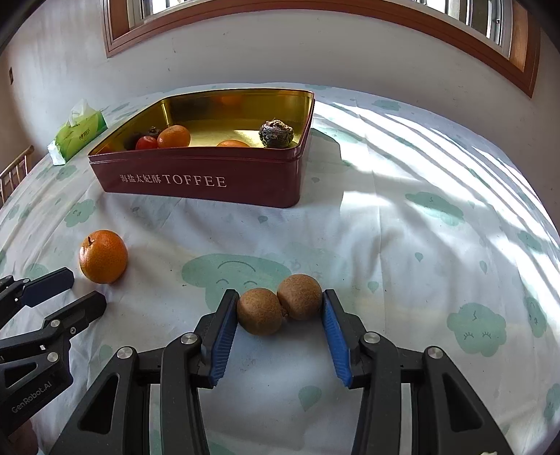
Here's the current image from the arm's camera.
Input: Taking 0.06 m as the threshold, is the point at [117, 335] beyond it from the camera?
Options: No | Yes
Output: Yes
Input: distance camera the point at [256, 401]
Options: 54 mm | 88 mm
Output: 88 mm
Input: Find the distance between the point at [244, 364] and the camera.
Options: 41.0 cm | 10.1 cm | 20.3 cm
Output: 10.1 cm
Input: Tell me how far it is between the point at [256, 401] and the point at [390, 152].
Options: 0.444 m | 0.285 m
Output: 0.285 m
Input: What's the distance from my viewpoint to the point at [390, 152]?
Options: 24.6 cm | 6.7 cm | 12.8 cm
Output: 24.6 cm
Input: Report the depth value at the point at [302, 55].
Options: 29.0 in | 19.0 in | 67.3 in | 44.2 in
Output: 19.0 in
